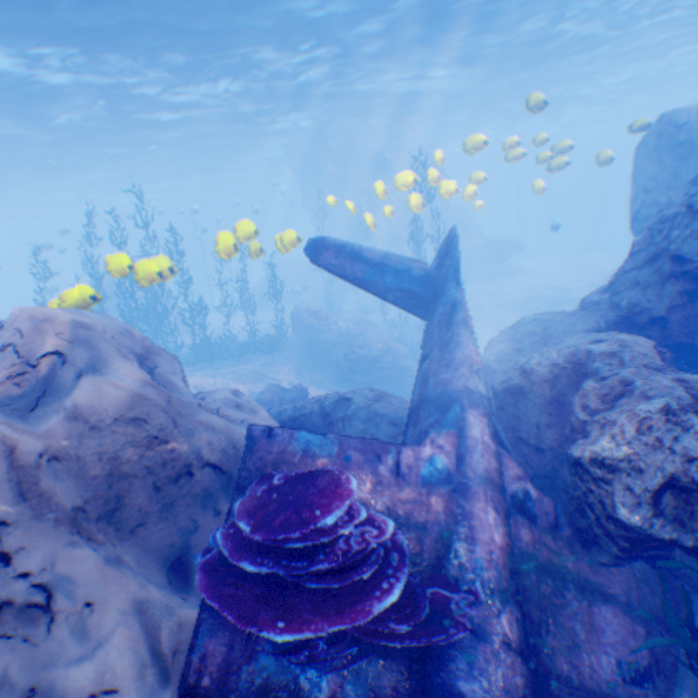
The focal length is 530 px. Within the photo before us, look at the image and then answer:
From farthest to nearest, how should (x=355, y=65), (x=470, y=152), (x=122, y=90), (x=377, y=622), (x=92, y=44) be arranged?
(x=355, y=65), (x=122, y=90), (x=92, y=44), (x=470, y=152), (x=377, y=622)

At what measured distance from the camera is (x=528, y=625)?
16.8 ft

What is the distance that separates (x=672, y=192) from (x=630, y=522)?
13374 mm

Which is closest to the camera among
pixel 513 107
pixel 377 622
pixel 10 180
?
pixel 377 622

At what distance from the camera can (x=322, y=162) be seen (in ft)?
125

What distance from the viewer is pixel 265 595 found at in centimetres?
414

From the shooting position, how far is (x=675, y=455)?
478 cm

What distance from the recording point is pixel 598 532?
17.7 feet

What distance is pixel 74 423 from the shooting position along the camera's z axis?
4.99m

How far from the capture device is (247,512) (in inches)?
173

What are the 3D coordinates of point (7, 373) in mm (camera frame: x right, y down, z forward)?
(-3833, 282, 5603)

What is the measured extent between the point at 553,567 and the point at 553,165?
16.1m

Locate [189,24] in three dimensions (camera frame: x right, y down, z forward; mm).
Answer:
(-5799, -11561, 18975)

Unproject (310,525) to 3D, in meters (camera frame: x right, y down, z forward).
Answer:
(-0.31, 1.35, 4.01)

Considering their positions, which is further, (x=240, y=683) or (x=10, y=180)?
(x=10, y=180)

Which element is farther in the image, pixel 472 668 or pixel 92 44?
pixel 92 44

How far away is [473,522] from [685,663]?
2599 mm

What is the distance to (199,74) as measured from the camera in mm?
24003

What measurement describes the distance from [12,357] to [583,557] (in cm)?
670

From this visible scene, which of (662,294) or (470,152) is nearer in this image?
(662,294)

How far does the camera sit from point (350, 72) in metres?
28.0

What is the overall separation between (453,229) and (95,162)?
3496cm

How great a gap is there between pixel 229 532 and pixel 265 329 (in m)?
28.4
